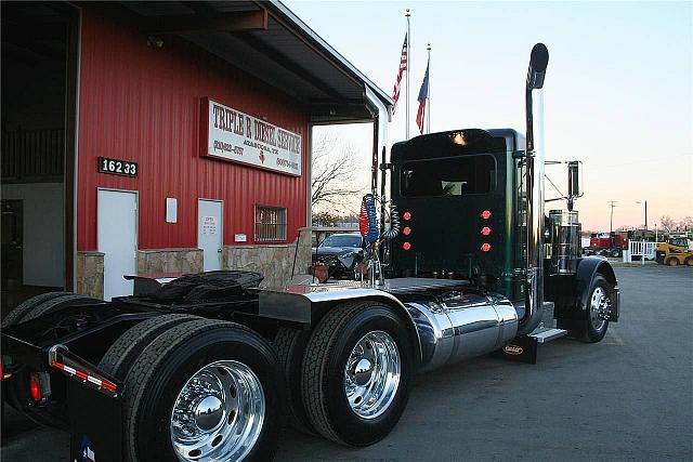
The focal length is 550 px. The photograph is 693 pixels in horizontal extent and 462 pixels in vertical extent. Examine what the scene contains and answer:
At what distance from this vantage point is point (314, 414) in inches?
146

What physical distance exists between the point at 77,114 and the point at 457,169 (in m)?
6.02

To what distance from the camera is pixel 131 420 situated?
107 inches

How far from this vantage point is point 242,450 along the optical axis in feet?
10.7

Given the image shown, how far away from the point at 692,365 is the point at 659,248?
34.1 meters

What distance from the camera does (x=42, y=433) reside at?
4137mm

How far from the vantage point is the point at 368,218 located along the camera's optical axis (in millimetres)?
5055

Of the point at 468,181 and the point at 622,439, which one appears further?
the point at 468,181

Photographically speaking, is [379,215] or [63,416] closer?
[63,416]

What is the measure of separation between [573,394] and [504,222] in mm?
1879

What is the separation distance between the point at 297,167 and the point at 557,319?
9257 mm

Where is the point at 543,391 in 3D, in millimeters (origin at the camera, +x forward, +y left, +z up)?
(5406, -1937, -1580)

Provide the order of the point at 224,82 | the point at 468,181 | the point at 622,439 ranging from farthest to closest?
1. the point at 224,82
2. the point at 468,181
3. the point at 622,439

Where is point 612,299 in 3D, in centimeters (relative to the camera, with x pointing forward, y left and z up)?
(787, -381, -98)

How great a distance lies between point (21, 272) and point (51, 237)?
130 cm

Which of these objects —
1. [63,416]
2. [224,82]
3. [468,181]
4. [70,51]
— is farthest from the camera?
[224,82]

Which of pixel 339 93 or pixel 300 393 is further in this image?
pixel 339 93

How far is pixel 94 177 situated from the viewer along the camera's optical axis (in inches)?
352

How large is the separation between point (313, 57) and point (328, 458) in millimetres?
9776

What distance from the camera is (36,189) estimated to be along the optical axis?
12406 millimetres

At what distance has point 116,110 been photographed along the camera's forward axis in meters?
9.37

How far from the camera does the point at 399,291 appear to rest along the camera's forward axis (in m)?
4.79

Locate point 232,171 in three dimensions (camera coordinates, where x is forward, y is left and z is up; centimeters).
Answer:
(1254, 261, 136)
